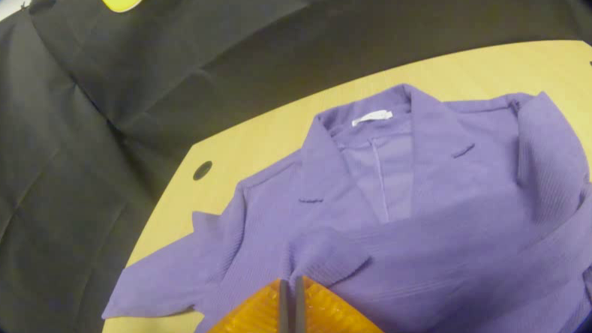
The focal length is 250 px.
Prompt: Depth to the wooden table @ 258,144, please. Give it in centimetres.
Response: around 43.3 cm

Prompt: The purple collared garment @ 409,226 vs the spot at pixel 189,1, which is nearer the lens?
Response: the purple collared garment @ 409,226

Prompt: What distance is the tabletop @ 202,169 from the camera at (centimetres)?
Response: around 48.5 cm

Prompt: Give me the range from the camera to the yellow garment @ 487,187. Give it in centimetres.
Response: can't see any yellow garment

